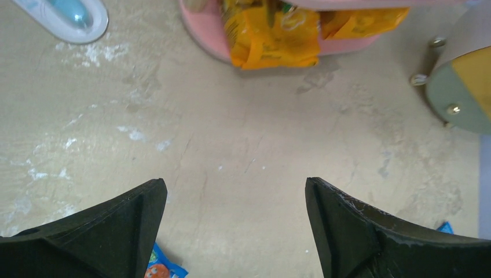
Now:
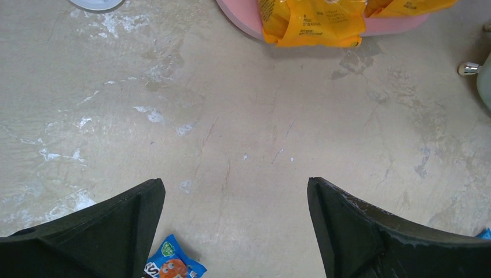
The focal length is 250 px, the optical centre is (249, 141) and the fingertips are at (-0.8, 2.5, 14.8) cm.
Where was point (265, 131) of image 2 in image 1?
[237, 143]
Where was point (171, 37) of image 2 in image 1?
[148, 63]
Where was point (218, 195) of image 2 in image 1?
[197, 203]
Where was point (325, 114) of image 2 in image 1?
[292, 126]
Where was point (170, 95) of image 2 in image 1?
[149, 115]
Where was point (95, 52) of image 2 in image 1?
[79, 80]
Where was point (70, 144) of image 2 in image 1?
[57, 163]
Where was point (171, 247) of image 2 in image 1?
[154, 253]
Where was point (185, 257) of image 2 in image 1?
[168, 262]
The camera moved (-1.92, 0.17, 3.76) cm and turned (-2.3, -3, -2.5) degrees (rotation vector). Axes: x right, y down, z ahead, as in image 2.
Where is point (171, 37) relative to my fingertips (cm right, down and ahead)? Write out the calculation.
Match in image 1: (148, 63)
Lens distortion: small, but there's too little parallax to triangulate reliably
Estimated depth ≈ 29.9 cm
Right of the camera ≈ -9.4 cm
Down from the camera ≈ -12.6 cm
Offset = (right, down, depth) − fingertips = (-9.4, -12.6, 29.9) − (-0.8, 2.5, 14.8) = (-8.6, -15.1, 15.1) cm
Between the fingers? no
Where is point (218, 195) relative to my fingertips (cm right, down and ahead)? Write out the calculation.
Match in image 1: (197, 203)
Lens distortion: small
Without the rotation = (197, 203) rotated by (2.3, 3, 2.5) degrees = (209, 190)
Disparity in x = 209 − 218 = -9 px, too small to triangulate
Estimated depth ≈ 32.1 cm
Right of the camera = (x − centre x) × depth ÷ focal length = (218 − 249) × 32.1 ÷ 250 = -4.0 cm
Down from the camera = (y − centre y) × depth ÷ focal length = (195 − 141) × 32.1 ÷ 250 = 6.9 cm
Offset = (right, down, depth) − fingertips = (-4.0, 6.9, 32.1) − (-0.8, 2.5, 14.8) = (-3.2, 4.4, 17.3) cm
Between the fingers? no
